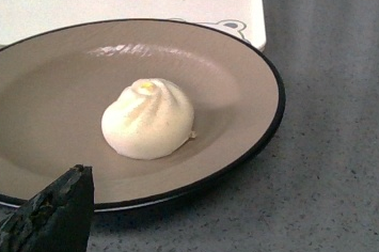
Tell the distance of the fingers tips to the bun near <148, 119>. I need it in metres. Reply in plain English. The distance from the fingertips to the bun near <148, 119> is 0.154 metres.
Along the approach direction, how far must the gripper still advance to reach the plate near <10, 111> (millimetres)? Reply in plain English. The approach-axis offset between the TCP and the plate near <10, 111> is 165 millimetres.
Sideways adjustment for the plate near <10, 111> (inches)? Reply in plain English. The sideways correction needed to align the end effector with the plate near <10, 111> is 6.1 inches left.
